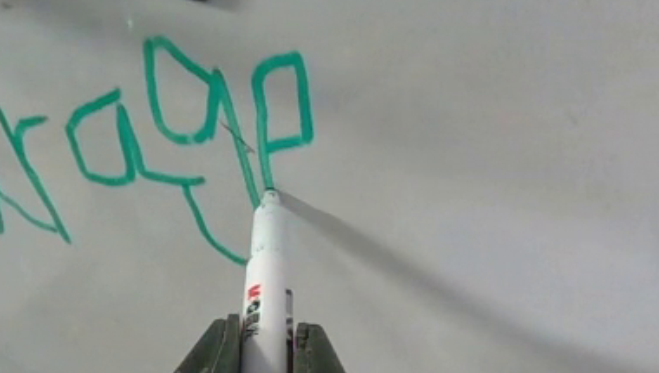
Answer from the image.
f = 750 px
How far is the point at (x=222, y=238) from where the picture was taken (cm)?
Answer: 20.5 centimeters
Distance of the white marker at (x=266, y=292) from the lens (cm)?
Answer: 14.7 centimeters
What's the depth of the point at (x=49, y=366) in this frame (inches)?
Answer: 11.1 inches
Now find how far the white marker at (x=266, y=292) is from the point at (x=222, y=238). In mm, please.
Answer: 61 millimeters
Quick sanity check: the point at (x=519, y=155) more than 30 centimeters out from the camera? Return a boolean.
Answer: false
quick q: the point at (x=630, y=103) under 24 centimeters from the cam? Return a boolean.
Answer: true
